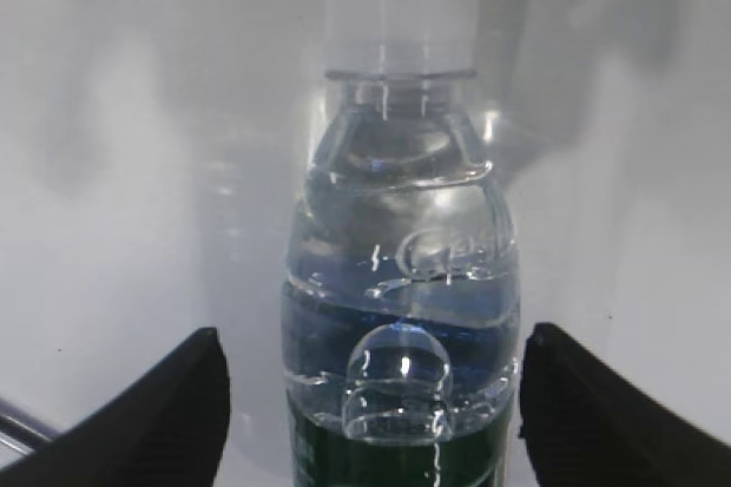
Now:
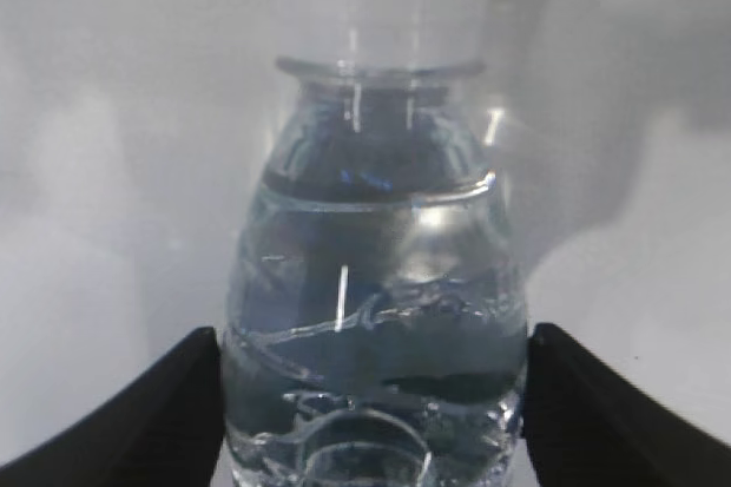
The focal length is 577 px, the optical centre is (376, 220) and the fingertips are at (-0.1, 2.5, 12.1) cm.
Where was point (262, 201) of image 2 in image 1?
[310, 187]
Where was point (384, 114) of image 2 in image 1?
[405, 109]
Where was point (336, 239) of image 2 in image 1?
[370, 217]
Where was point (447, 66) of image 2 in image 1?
[449, 71]
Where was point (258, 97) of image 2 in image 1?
[309, 101]
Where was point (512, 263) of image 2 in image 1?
[507, 235]
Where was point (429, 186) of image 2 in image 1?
[440, 171]
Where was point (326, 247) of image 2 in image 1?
[362, 223]
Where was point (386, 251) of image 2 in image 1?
[408, 225]
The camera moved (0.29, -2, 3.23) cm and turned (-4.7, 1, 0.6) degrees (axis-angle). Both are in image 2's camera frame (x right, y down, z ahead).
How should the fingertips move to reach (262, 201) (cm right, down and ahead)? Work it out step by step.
In image 1: (310, 187)
Lens distortion: small
Corrected for the turn = (310, 187) rotated by (4.7, -1, -0.6) degrees = (299, 140)
Parallax in y = 140 − 201 = -61 px
Pixels from centre = 140 − 220 = -80 px
Depth = (focal length × move down − pixels from centre × move ahead) ÷ parallax = (577 × (-2) − (-80) × 3.23) ÷ (-61) = (-1154 − (-258.4)) ÷ (-61) = -895.6 ÷ (-61) = 14.7 cm
Right of the camera = (x − centre x) × depth ÷ focal length = (262 − 376) × 14.7 ÷ 577 = -2.9 cm
Down from the camera = (y − centre y) × depth ÷ focal length = (201 − 220) × 14.7 ÷ 577 = -0.5 cm
Offset = (right, down, depth) − fingertips = (-2.9, -0.5, 14.7) − (-0.1, 2.5, 12.1) = (-2.8, -3.0, 2.6) cm
Would the fingertips close on that exact spot? no
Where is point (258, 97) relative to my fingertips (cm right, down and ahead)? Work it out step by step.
In image 1: (309, 101)
Lens distortion: small
Corrected for the turn = (309, 101) rotated by (4.7, -1, -0.6) degrees = (296, 51)
Parallax in y = 51 − 97 = -46 px
Pixels from centre = 51 − 220 = -169 px
Depth = (focal length × move down − pixels from centre × move ahead) ÷ parallax = (577 × (-2) − (-169) × 3.23) ÷ (-46) = (-1154 − (-545.87)) ÷ (-46) = -608.13 ÷ (-46) = 13.2 cm
Right of the camera = (x − centre x) × depth ÷ focal length = (258 − 376) × 13.2 ÷ 577 = -2.7 cm
Down from the camera = (y − centre y) × depth ÷ focal length = (97 − 220) × 13.2 ÷ 577 = -2.8 cm
Offset = (right, down, depth) − fingertips = (-2.7, -2.8, 13.2) − (-0.1, 2.5, 12.1) = (-2.6, -5.3, 1.1) cm
Would the fingertips close on that exact spot? no
